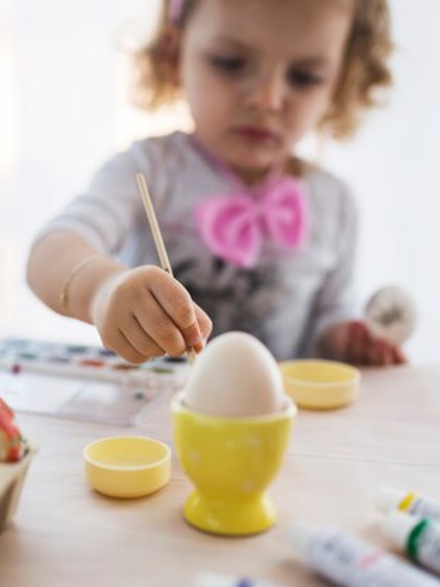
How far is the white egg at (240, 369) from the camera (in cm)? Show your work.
Endpoints: (181, 397), (287, 397)
Physical span ≈ 5.1 cm
Span in pixels = 287 − 181 = 106 px
Focal length ≈ 770 px
Depth = focal length × physical span / span in pixels = 770 × 5.1 / 106 = 37.0 cm
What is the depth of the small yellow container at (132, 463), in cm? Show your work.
Endpoints: (83, 466), (171, 466)
Physical span ≈ 5.1 cm
Span in pixels = 171 − 83 = 88 px
Depth = focal length × physical span / span in pixels = 770 × 5.1 / 88 = 44.6 cm
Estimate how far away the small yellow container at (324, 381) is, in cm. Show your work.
Endpoints: (283, 384), (360, 384)
Physical span ≈ 6.2 cm
Span in pixels = 360 − 283 = 77 px
Depth = focal length × physical span / span in pixels = 770 × 6.2 / 77 = 62.0 cm
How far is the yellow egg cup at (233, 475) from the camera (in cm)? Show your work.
Endpoints: (290, 400), (190, 524)
Physical span ≈ 7.9 cm
Span in pixels = √((290 − 190)² + (524 − 400)²) = 159 px
Depth = focal length × physical span / span in pixels = 770 × 7.9 / 159 = 38.3 cm
